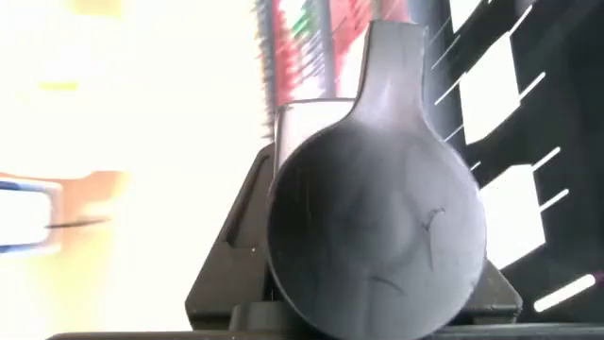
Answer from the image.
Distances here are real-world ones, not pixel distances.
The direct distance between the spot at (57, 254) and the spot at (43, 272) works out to 3.0 cm.
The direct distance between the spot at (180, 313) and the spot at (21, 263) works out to 27.2 cm.
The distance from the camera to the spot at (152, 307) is 60.8 cm.
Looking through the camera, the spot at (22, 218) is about 41.8 cm away.
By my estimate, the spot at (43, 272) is 45.0 cm from the camera.
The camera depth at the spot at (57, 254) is 47.2 cm.
